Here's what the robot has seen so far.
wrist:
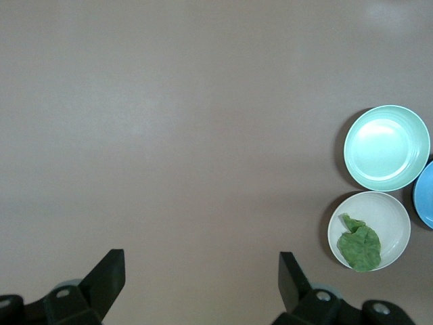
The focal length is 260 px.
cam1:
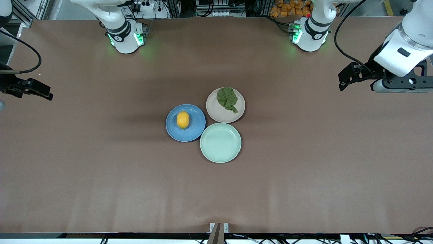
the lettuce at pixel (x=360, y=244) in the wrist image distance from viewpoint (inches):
24.7
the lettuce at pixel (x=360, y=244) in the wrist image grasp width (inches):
3.8
